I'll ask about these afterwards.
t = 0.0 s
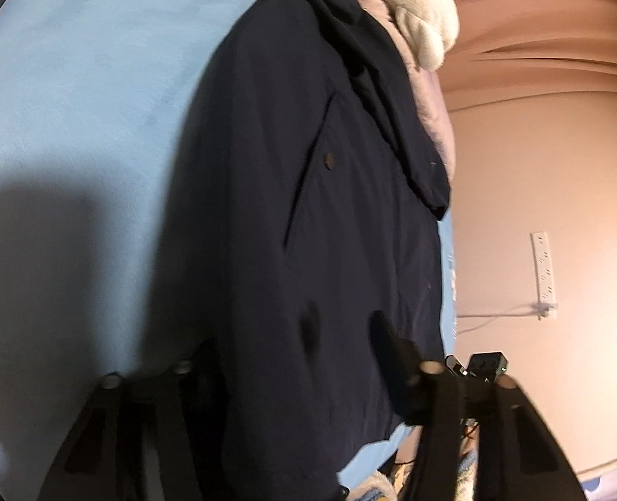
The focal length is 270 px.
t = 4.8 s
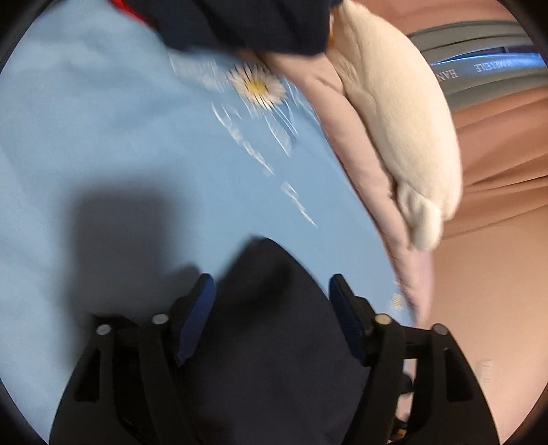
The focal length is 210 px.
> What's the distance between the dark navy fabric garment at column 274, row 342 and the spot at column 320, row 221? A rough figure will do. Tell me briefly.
Around 0.17 metres, point to point.
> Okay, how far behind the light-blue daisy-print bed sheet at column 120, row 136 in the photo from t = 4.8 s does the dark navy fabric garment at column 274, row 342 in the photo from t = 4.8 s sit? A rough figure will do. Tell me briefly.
Around 0.04 metres, I think.
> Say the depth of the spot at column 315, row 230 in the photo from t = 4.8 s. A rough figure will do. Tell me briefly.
That's 0.27 metres.
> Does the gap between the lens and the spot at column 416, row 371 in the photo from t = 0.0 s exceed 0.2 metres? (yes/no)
No.
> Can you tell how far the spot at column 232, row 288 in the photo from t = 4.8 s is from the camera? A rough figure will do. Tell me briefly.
Depth: 0.17 metres.
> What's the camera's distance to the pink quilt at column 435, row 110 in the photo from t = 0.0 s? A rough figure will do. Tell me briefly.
Approximately 0.65 metres.
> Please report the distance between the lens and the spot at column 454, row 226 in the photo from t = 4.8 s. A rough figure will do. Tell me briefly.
About 0.94 metres.
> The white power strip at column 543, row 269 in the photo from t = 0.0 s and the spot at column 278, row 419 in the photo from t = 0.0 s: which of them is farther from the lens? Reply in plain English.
The white power strip at column 543, row 269 in the photo from t = 0.0 s, I'd say.
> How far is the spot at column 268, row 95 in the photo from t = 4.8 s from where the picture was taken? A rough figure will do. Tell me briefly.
About 0.24 metres.
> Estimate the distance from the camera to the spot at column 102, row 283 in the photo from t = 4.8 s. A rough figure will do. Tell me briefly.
I'd say 0.10 metres.
